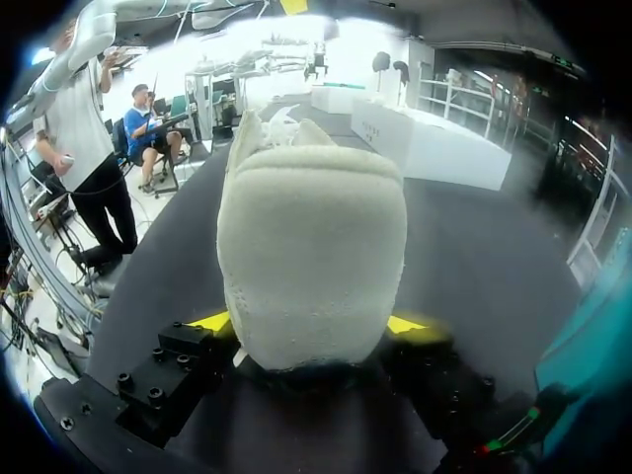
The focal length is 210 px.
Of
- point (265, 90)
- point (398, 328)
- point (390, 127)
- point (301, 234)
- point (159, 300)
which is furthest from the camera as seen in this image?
point (265, 90)

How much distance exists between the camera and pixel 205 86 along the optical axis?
144.5cm

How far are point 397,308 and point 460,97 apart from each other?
4359 millimetres

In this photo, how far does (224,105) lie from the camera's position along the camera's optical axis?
3159 millimetres

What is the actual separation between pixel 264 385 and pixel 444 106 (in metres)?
4.72

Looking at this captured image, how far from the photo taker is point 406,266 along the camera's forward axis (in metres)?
0.17

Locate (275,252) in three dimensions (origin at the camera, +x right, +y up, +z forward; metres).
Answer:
(-0.010, -0.004, 0.060)

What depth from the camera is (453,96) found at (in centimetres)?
246.8

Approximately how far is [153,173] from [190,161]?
1263 millimetres

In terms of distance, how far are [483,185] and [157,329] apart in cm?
55.5

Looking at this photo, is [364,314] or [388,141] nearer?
[364,314]

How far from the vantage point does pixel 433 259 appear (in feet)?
0.57

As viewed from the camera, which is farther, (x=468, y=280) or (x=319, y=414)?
(x=468, y=280)

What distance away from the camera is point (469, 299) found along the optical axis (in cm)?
13.7

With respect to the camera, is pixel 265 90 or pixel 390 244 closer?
pixel 390 244

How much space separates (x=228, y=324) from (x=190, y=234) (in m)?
0.15

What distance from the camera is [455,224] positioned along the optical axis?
21.8cm

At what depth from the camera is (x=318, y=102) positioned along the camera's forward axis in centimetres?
98.0

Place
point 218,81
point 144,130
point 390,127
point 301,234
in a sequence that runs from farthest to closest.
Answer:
point 218,81 > point 144,130 > point 390,127 > point 301,234

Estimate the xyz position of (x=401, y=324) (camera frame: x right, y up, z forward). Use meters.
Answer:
(0.042, -0.040, 0.084)

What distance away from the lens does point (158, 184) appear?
201.0cm

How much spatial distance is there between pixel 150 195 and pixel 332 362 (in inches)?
103.01

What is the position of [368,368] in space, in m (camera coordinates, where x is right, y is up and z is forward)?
(0.035, -0.077, 0.102)
